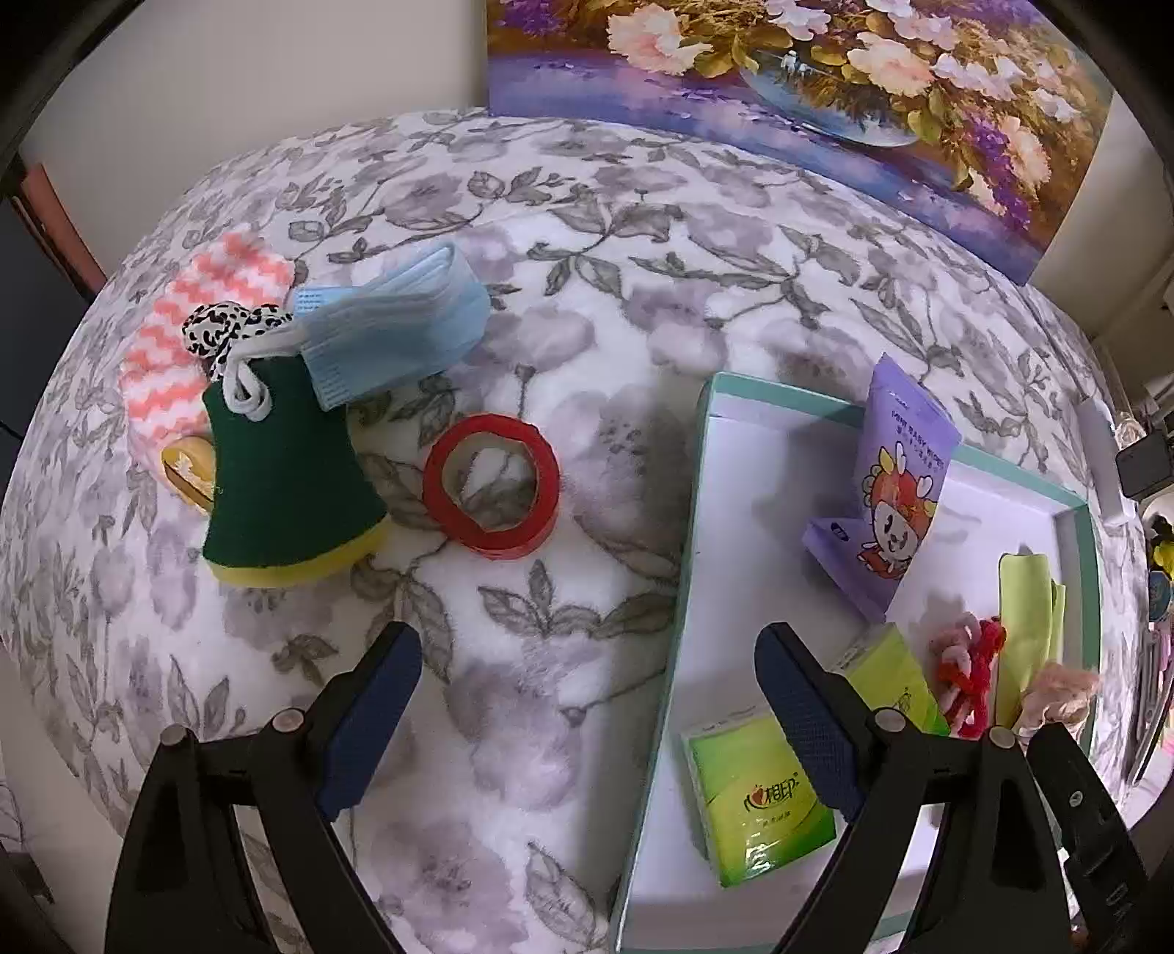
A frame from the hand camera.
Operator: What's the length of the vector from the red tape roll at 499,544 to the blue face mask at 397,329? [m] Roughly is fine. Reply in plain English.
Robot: In the real scene, the red tape roll at 499,544 and the blue face mask at 397,329 are separated by 0.09 m, point to point.
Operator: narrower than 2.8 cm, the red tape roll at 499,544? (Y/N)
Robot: N
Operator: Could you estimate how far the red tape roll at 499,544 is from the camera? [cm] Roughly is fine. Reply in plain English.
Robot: Measured from the camera, the red tape roll at 499,544 is 16 cm away.
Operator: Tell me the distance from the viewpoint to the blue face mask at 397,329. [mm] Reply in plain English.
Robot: In this image, the depth of the blue face mask at 397,329 is roughly 149 mm.
